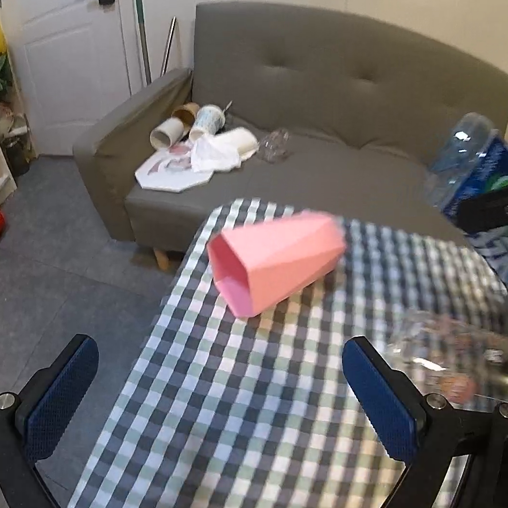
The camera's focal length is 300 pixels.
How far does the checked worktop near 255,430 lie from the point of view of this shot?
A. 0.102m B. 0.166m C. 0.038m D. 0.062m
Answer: B. 0.166m
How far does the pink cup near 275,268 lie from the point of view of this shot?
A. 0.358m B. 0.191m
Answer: B. 0.191m
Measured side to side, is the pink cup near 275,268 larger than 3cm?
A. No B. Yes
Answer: B. Yes
